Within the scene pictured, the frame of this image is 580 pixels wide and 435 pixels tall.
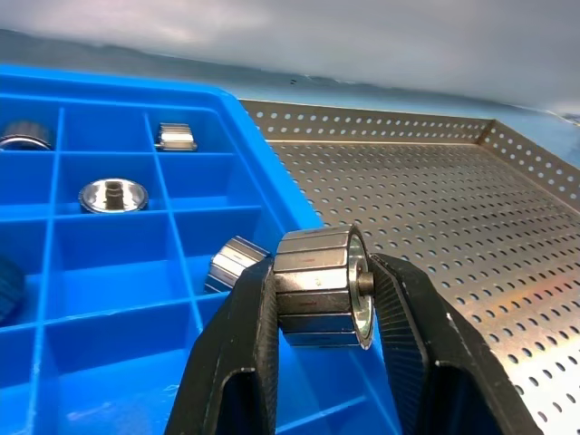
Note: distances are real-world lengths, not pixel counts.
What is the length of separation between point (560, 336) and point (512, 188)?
243mm

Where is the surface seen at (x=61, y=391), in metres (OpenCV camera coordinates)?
(-0.092, 0.068, 0.141)

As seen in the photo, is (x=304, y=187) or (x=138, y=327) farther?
(x=304, y=187)

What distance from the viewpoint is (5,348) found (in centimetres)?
12.6

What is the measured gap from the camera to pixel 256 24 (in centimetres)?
51.2

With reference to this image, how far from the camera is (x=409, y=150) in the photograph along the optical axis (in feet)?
1.523

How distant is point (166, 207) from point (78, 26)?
39.0 centimetres

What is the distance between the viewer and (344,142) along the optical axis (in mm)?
432

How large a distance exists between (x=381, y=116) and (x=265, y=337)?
412mm

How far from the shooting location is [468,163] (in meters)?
0.476

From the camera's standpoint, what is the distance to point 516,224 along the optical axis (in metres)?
0.372

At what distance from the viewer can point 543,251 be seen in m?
0.340

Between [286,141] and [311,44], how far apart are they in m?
0.261

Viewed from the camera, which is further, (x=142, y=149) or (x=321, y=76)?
(x=321, y=76)

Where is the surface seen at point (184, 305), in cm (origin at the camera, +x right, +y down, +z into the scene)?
(-4.5, 3.5, 15.0)

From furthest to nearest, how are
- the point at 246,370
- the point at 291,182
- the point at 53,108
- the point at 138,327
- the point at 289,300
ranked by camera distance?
the point at 53,108, the point at 291,182, the point at 138,327, the point at 289,300, the point at 246,370

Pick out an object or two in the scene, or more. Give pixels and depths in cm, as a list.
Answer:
- blue tray (110, 263): 19.1 cm

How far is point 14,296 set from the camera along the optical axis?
15.3cm
